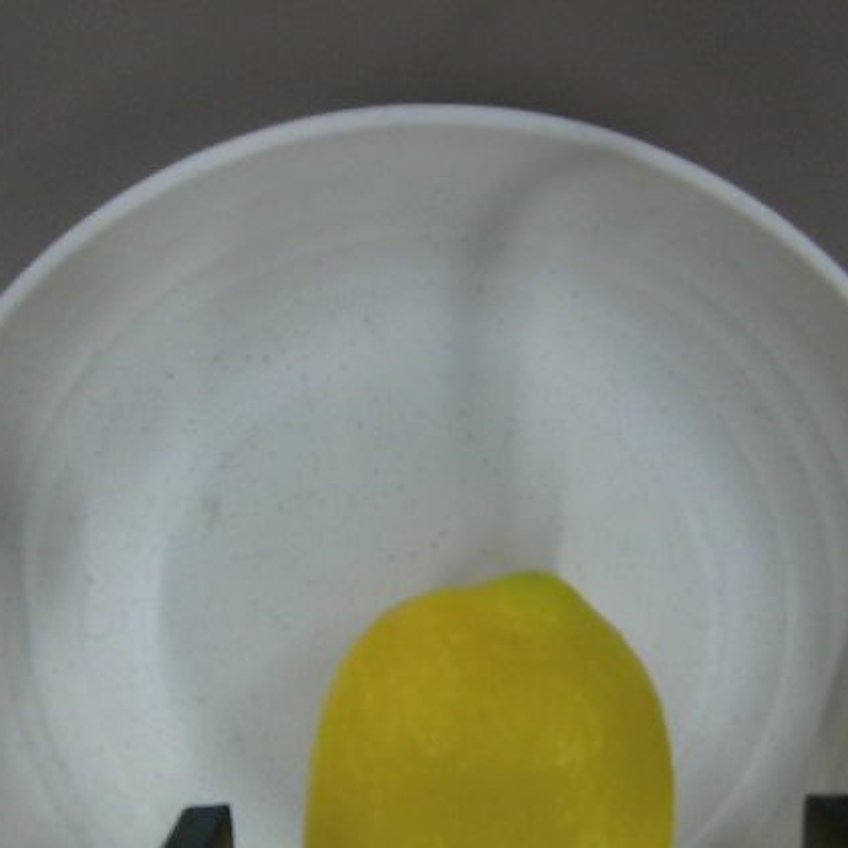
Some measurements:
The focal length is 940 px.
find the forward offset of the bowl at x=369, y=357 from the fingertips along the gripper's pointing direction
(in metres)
0.027 metres
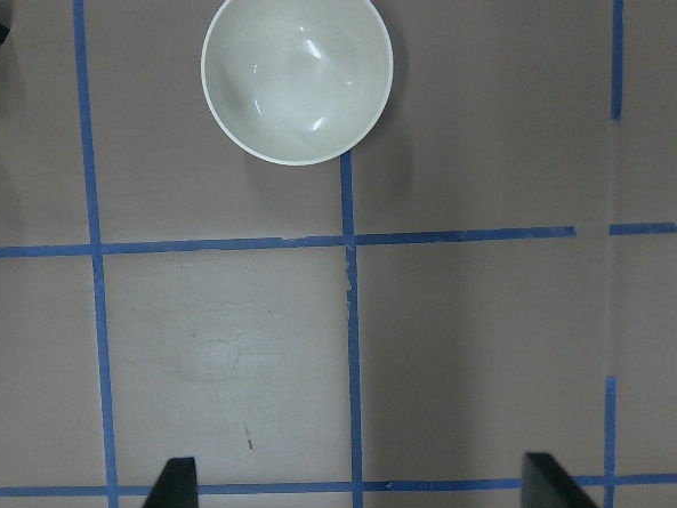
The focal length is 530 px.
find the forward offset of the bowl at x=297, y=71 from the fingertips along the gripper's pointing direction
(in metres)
0.342 metres
